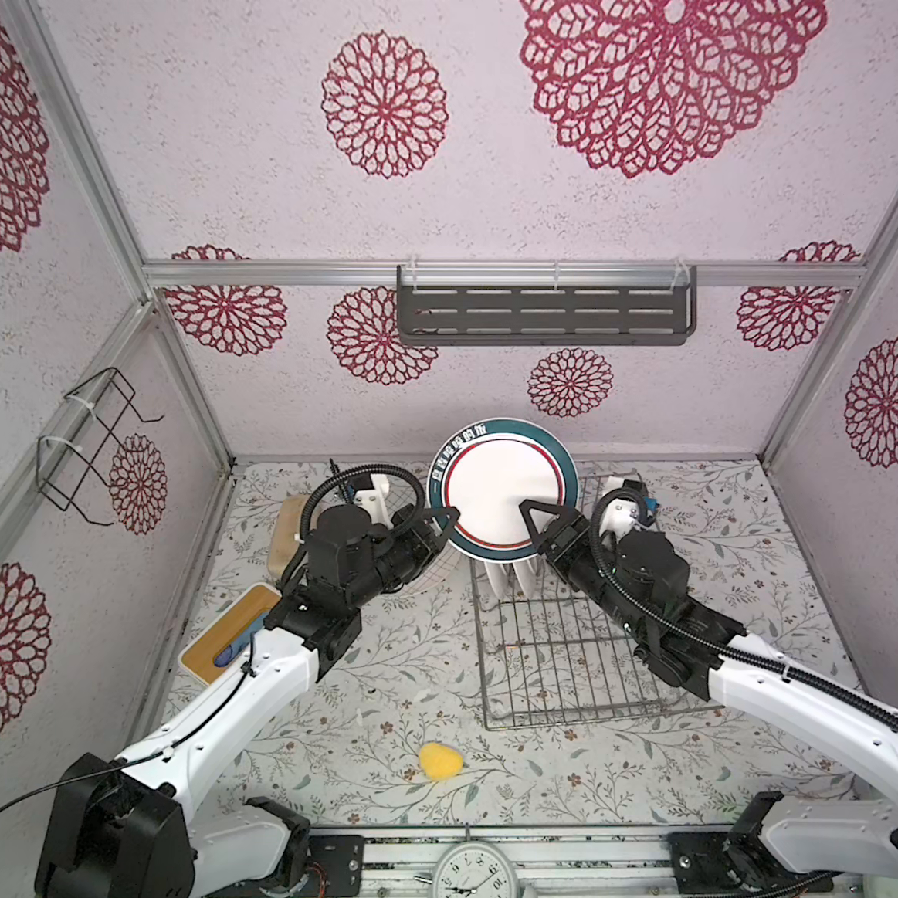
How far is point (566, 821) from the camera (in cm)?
79.8
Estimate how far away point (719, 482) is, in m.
1.21
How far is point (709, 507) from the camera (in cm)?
115.7
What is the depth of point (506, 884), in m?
0.71
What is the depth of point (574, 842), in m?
0.79
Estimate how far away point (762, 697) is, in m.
0.52
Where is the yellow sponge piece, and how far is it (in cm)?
(440, 762), 82.8 cm
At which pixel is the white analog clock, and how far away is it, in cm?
(473, 883), 71.0 cm
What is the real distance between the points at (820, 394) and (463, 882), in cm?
105.2
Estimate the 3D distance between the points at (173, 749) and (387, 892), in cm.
45.4
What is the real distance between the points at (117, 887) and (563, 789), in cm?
58.0
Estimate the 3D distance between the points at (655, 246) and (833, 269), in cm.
30.9
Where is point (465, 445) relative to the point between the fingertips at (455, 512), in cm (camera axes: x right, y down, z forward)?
1.4, -9.1, 1.3
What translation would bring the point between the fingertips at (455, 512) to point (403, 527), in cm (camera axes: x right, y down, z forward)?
-5.9, 1.9, -8.7
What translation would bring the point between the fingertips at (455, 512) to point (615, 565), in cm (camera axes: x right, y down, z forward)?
16.7, 5.4, -19.1
